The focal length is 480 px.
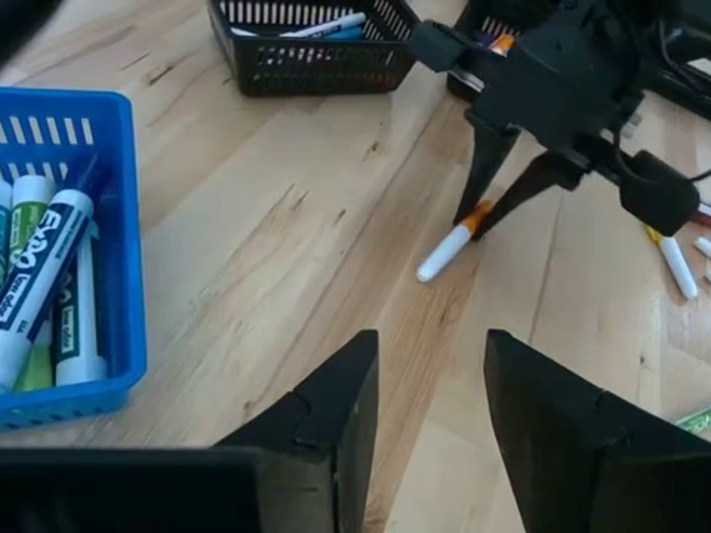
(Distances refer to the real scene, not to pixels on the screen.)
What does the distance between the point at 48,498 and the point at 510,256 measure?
31.0 centimetres

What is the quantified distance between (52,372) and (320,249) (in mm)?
143

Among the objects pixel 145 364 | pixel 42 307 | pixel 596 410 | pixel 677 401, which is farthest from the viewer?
pixel 677 401

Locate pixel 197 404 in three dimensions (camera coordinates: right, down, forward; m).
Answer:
(-0.070, 0.062, 0.220)

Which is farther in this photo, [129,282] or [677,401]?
[677,401]

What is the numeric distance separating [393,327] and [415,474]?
78 millimetres

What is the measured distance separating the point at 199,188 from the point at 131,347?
145mm

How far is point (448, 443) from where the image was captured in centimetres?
23.3

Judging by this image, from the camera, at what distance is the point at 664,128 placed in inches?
19.13

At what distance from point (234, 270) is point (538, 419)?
0.213m

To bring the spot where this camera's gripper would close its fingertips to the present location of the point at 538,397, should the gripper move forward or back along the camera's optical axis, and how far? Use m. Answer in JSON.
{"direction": "back", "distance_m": 0.034}

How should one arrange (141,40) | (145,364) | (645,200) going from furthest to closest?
(141,40) > (645,200) > (145,364)

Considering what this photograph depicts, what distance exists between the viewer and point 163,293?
9.74 inches

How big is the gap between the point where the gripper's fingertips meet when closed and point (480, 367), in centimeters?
16.7

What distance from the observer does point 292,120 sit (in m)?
0.349

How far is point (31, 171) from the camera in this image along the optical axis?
254mm

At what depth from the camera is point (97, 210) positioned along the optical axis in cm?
24.2

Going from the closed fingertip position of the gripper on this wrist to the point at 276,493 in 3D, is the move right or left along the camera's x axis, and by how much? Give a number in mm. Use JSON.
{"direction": "left", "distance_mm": 25}

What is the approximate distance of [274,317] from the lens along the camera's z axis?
254mm

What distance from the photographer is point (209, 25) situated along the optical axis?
392 millimetres

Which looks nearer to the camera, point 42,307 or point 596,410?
point 596,410

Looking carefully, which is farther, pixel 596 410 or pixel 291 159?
pixel 291 159

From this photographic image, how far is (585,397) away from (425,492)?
0.556 feet

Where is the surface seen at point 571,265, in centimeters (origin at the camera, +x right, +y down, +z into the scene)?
(15.2, -0.1, 32.9)

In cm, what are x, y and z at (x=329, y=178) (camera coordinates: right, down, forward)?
(-1.7, -5.9, 32.3)

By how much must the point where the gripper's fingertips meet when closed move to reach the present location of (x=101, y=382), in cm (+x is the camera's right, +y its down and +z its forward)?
(-10.0, 1.7, 5.2)

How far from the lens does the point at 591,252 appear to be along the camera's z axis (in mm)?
341
